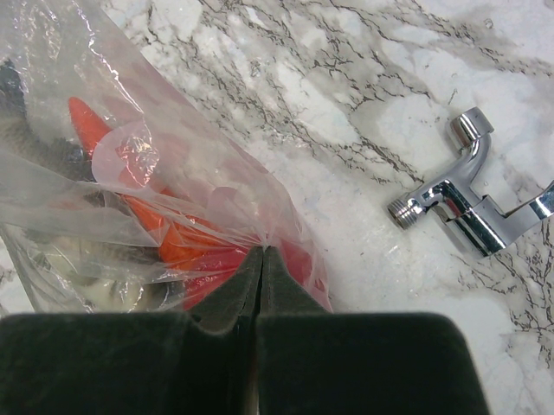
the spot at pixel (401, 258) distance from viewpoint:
22.7 cm.
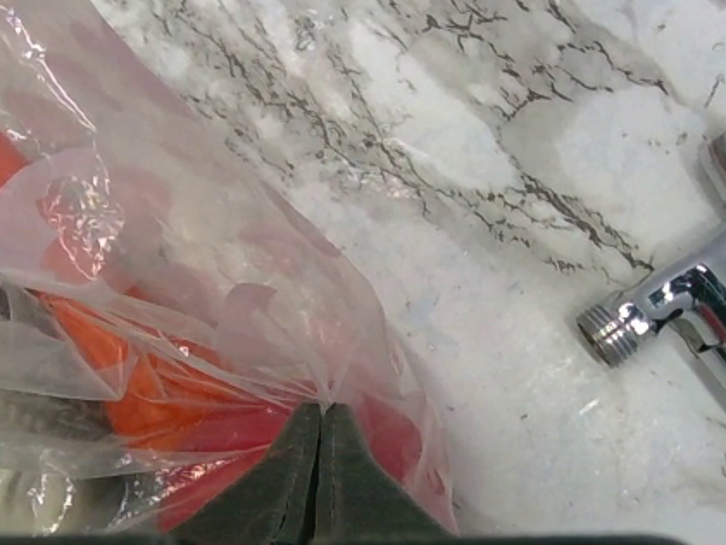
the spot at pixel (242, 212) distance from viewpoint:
22.7 cm.
